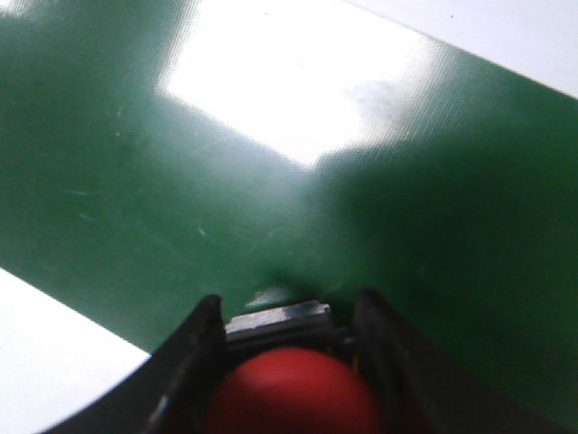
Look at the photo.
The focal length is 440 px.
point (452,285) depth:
0.153 m.
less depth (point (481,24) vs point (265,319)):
Point (265,319).
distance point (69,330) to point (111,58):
0.172 m.
